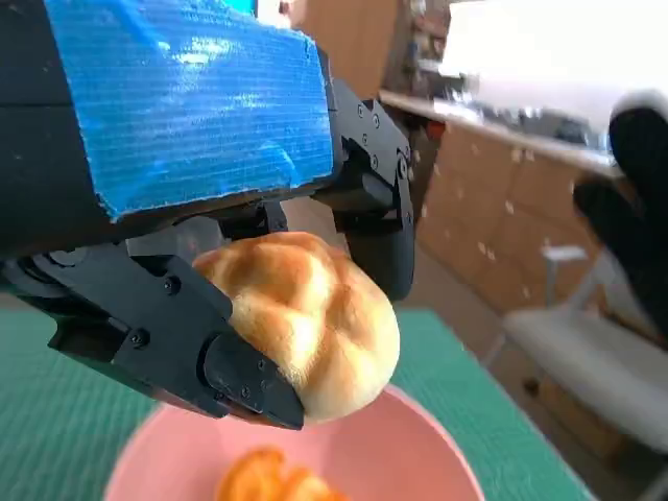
Input: Let me check the distance from the spot at pixel (314, 318) to the bowl at pixel (407, 459).
Output: ~204 millimetres
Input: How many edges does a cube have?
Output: A cube has twelve edges.
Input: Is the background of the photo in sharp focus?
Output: No, the background is blurry while the gripper up close is fairly sharp.
Input: Find the depth of the bowl at pixel (407, 459).
Output: ~277 millimetres
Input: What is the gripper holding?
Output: It is holding a round, golden-brown bread roll.
Input: distance camera the pastry at pixel (266, 481)
Output: ~250 millimetres
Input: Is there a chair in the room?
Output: Yes, there is.
